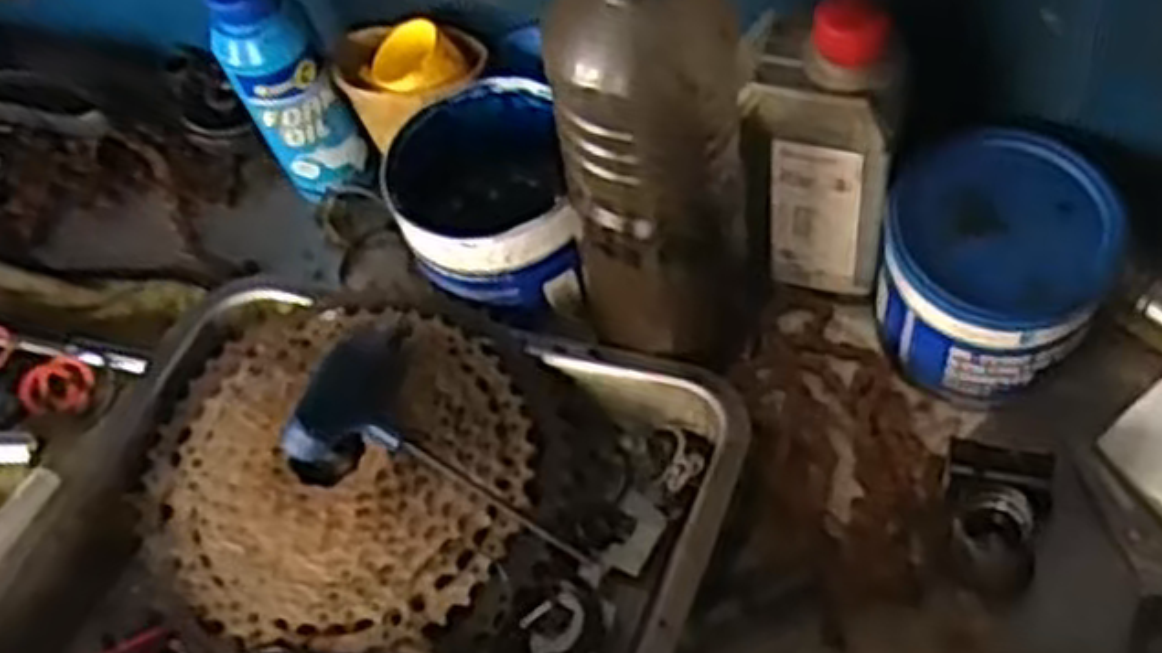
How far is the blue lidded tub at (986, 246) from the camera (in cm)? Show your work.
Endpoints: (994, 126), (994, 401)
True span ≈ 12.9 cm
Span in pixels = 401 - 126 = 275 px
Focal length ≈ 1390 px
Distance = focal length · true span / span in pixels = 1390 · 12.9 / 275 = 65.2 cm
